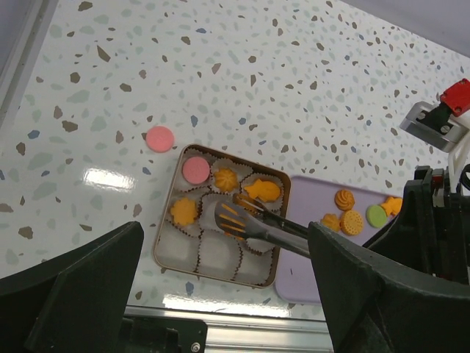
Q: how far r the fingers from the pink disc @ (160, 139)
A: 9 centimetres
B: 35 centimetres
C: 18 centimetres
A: B
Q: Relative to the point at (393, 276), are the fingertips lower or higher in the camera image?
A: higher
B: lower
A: A
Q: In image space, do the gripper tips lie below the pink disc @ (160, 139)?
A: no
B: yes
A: B
